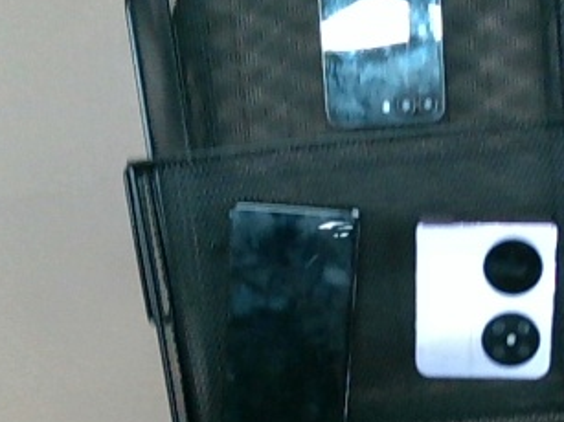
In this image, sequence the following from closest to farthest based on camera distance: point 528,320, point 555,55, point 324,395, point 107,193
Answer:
point 528,320
point 324,395
point 555,55
point 107,193

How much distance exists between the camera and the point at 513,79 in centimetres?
49.0

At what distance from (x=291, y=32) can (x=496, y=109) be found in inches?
6.10

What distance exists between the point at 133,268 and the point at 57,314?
0.070 metres

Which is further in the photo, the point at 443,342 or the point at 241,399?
the point at 241,399

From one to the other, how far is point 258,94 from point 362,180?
0.317 feet

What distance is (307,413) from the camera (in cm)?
40.1

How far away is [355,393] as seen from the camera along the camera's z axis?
526 mm

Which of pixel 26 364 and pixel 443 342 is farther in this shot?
pixel 26 364

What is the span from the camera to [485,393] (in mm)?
511

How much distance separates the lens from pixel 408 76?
1.573ft

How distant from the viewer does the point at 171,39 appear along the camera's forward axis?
46.3cm

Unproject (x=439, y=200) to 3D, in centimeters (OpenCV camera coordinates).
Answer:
(11.4, -0.7, 50.4)

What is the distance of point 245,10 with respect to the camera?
518mm

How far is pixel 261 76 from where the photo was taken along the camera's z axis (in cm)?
52.0

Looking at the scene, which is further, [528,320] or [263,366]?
[263,366]

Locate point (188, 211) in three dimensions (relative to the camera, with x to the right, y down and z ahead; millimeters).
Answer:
(-51, 1, 410)

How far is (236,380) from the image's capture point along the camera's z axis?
408 millimetres

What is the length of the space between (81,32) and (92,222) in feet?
0.448

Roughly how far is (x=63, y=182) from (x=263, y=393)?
244 millimetres

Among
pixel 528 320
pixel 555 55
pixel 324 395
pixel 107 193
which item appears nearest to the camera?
pixel 528 320

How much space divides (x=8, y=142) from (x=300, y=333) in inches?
11.31

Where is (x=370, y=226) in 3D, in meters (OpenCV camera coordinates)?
(0.065, 0.012, 0.514)
